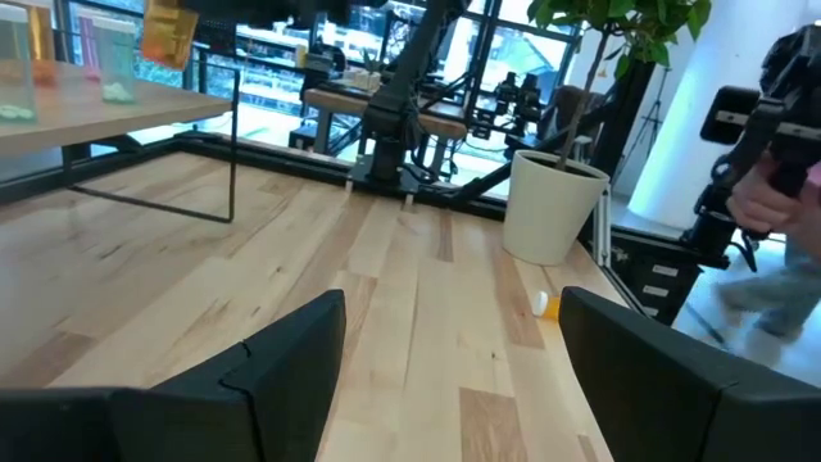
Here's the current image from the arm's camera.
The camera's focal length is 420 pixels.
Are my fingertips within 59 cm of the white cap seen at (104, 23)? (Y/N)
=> Y
